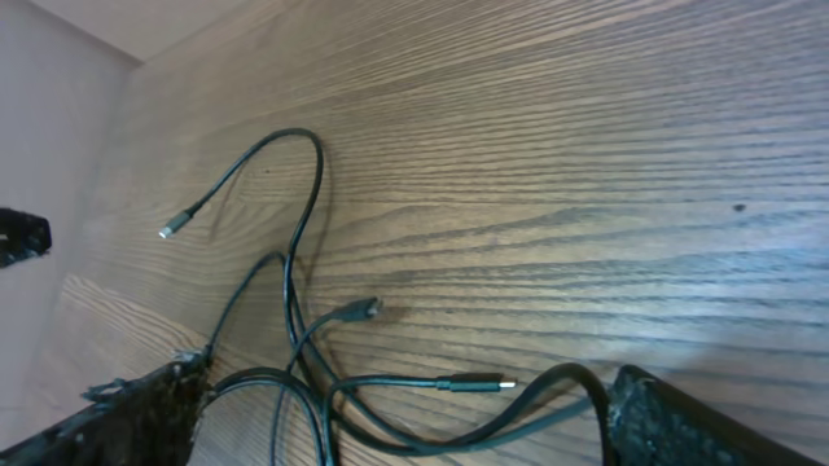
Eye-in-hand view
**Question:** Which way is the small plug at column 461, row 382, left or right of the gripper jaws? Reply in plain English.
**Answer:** Right.

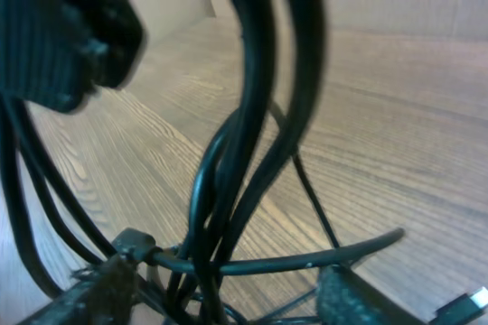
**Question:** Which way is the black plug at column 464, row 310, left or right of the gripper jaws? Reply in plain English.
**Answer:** Right.

